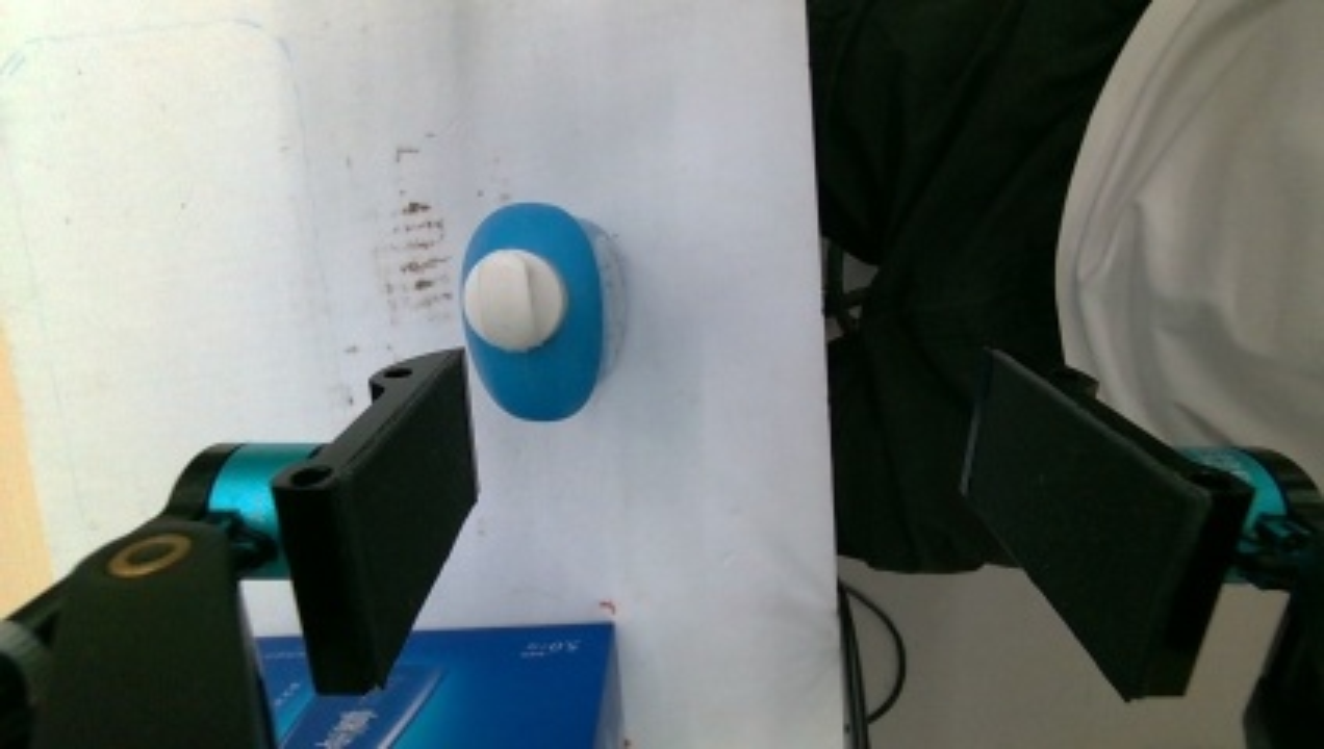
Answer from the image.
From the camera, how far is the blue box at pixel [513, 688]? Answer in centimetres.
~36.7 centimetres

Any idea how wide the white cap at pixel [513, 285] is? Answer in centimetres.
~3.2 centimetres

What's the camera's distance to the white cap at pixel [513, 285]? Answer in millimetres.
~213 millimetres

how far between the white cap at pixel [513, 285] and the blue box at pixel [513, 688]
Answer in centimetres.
~25.4 centimetres

